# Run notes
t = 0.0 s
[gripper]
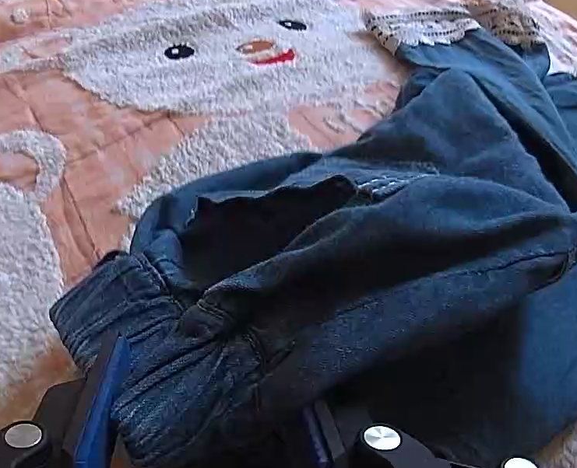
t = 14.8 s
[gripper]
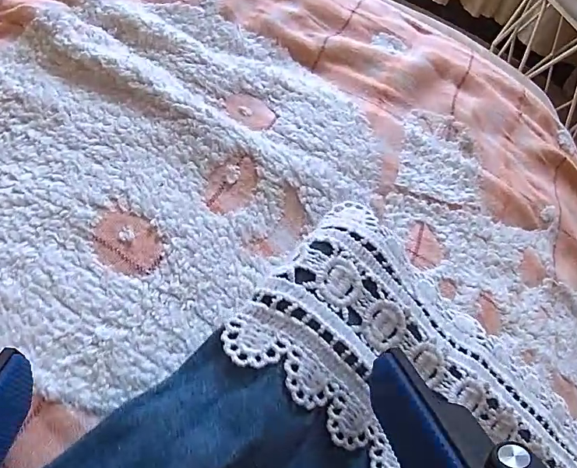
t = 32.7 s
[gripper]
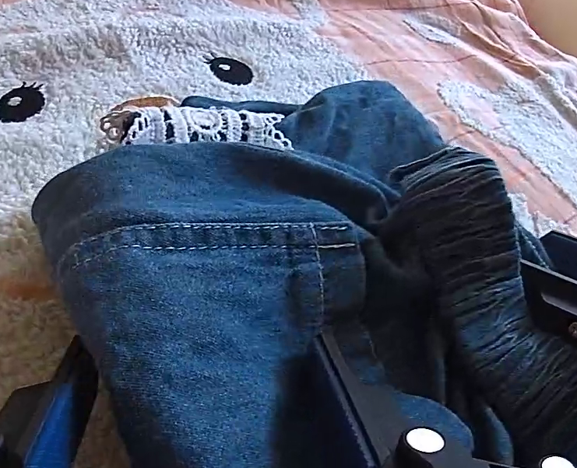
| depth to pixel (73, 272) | 10.5 cm |
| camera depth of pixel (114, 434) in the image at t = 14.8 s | 10.4 cm |
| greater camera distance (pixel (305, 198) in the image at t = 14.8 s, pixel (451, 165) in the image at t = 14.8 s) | pixel (451, 165) in the image at t = 14.8 s |
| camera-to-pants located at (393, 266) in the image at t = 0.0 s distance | 11.0 cm |
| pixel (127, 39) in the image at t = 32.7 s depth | 23.8 cm |
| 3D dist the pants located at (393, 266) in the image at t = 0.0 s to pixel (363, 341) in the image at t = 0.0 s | 2.0 cm |
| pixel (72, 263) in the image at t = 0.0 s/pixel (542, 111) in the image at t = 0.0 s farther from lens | pixel (542, 111) in the image at t = 0.0 s |
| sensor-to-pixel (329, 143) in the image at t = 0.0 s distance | 29.1 cm |
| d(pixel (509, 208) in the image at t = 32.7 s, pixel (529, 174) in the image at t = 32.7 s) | 16.3 cm |
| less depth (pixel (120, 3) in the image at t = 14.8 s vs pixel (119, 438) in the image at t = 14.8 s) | pixel (119, 438) in the image at t = 14.8 s |
